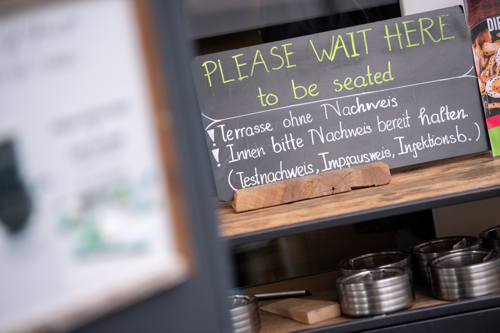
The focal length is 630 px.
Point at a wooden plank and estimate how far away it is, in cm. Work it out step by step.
Location: (312, 186)
Edges: (231, 204), (388, 171)
Size in pixels = sqrt((388 - 231)**2 + (204 - 171)**2) = 160 px
Physical size ~ 23.0 cm
Distance from the camera = focal length * physical size / size in pixels = 630 * 23.0 / 160 = 90.6 cm
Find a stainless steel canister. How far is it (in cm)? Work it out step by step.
Location: (376, 291)
Edges: (339, 296), (412, 286)
Size in pixels = sqrt((412 - 339)**2 + (296 - 286)**2) = 74 px
Physical size ~ 9.3 cm
Distance from the camera = focal length * physical size / size in pixels = 630 * 9.3 / 74 = 79.2 cm
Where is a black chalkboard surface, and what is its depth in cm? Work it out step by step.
Location: (341, 100)
Edges: (203, 122), (475, 78)
Size in pixels = sqrt((475 - 203)**2 + (122 - 78)**2) = 276 px
Physical size ~ 41.9 cm
Distance from the camera = focal length * physical size / size in pixels = 630 * 41.9 / 276 = 95.6 cm
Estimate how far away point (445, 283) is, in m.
0.802
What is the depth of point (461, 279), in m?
0.794
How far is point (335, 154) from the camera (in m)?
0.962
